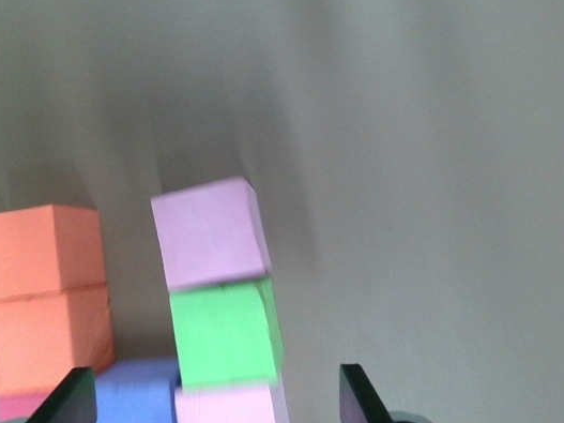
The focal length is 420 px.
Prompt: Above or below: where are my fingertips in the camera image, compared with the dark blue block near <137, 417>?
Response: Above.

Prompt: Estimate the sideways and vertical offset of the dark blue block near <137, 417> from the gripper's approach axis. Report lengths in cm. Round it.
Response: 5 left and 7 down

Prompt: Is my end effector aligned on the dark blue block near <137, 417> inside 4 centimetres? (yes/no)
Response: No.

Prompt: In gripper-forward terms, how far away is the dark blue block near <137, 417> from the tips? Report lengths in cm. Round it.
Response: 8

